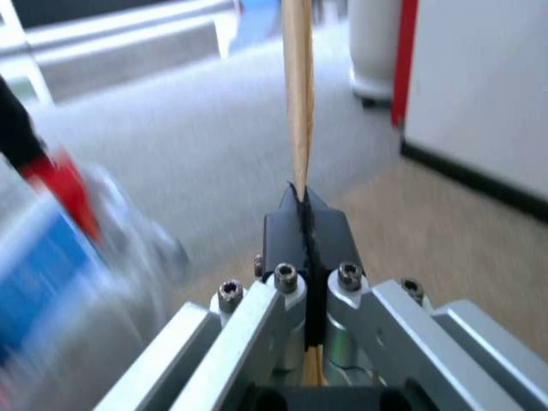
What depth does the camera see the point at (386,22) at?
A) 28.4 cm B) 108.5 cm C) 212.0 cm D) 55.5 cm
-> B
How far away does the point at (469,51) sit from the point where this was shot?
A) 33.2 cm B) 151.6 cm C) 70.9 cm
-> C
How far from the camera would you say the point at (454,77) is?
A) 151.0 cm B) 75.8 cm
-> B
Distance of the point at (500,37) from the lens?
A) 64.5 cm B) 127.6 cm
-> A
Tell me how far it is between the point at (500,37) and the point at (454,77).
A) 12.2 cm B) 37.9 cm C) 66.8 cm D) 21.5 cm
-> A
